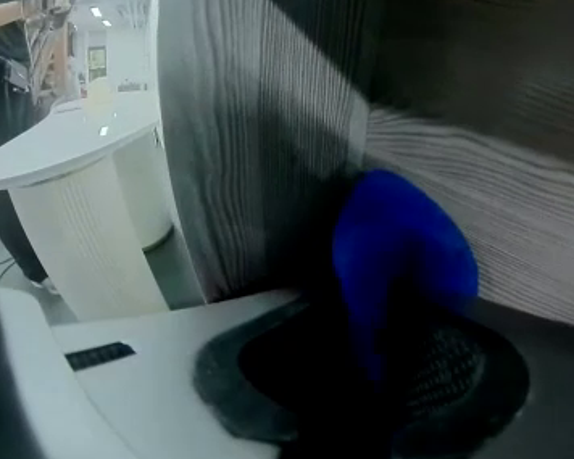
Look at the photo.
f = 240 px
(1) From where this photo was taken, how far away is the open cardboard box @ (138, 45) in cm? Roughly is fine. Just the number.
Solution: not in the image
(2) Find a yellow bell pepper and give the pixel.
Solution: not in view
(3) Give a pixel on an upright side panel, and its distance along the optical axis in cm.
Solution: (262, 84), 11 cm
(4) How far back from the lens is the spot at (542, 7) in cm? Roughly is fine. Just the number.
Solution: 4
